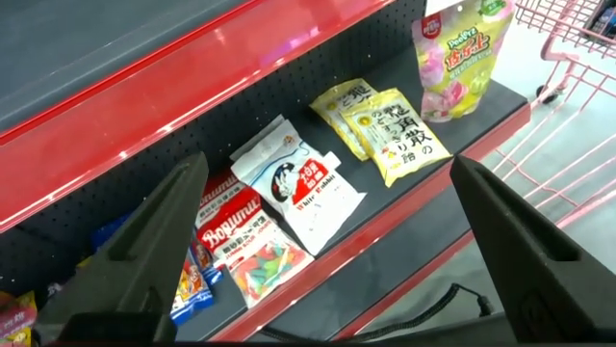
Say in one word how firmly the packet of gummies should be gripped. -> Gently
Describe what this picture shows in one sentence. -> A robot gripper with dark fingers is above store-style shelves with red edges that hold several bags of snacks and candy, with part of a pink wire cart at the right.
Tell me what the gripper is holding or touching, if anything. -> The gripper isn't holding anything.
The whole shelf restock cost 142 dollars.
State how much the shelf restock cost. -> 142 dollars
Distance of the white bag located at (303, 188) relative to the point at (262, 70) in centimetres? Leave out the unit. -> 36.6
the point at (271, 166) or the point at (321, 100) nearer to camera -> point at (271, 166)
